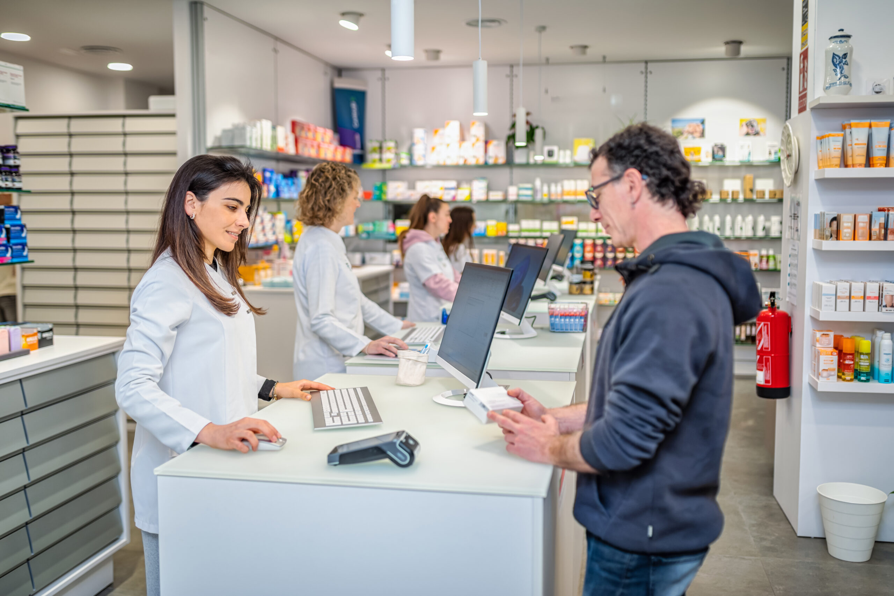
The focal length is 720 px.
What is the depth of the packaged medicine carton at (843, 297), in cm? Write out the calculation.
Opposite edges: (842, 280), (842, 311)
True size ≈ 14.0 cm
Apparent size = 311 − 280 = 31 px
Depth = focal length × true size ÷ apparent size = 720 × 14.0 ÷ 31 = 325.2 cm
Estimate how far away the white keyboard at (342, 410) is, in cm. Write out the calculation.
Opposite edges: (311, 410), (375, 404)
True size ≈ 19.0 cm
Apparent size = √((375 − 311)² + (410 − 404)²) = 64 px
Depth = focal length × true size ÷ apparent size = 720 × 19.0 ÷ 64 = 213.8 cm
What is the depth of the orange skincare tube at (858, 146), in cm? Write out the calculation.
Opposite edges: (859, 120), (859, 167)
True size ≈ 21.4 cm
Apparent size = 167 − 120 = 47 px
Depth = focal length × true size ÷ apparent size = 720 × 21.4 ÷ 47 = 327.8 cm
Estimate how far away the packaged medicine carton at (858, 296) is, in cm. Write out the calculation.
Opposite edges: (857, 281), (856, 311)
True size ≈ 13.9 cm
Apparent size = √((857 − 856)² + (311 − 281)²) = 30 px
Depth = focal length × true size ÷ apparent size = 720 × 13.9 ÷ 30 = 333.6 cm
